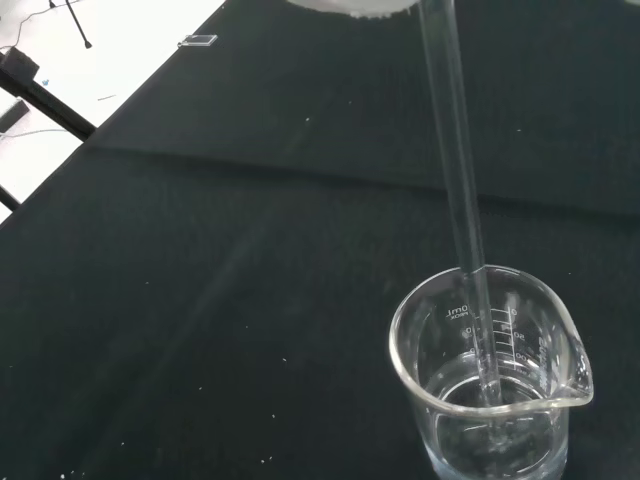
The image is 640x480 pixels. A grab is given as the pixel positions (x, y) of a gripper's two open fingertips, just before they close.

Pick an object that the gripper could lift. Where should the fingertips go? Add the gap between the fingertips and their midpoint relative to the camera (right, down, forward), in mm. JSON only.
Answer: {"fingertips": [[377, 380], [604, 363]], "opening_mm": 90, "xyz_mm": [67, 54, 251]}

